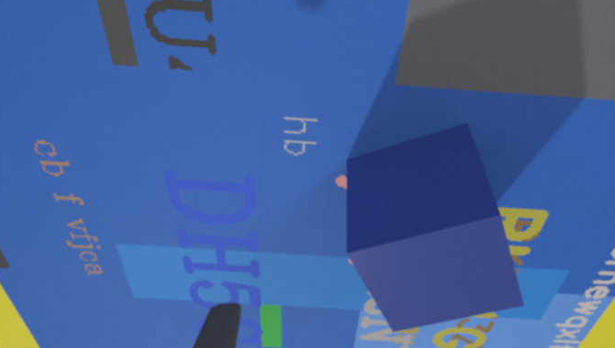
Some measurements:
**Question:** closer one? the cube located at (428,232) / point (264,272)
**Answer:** cube located at (428,232)

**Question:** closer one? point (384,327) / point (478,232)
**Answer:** point (478,232)

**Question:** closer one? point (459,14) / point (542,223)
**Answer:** point (459,14)

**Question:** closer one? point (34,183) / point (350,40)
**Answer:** point (350,40)

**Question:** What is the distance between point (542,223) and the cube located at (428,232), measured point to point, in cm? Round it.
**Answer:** 7

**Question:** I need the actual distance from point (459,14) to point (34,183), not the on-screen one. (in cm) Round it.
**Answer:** 14

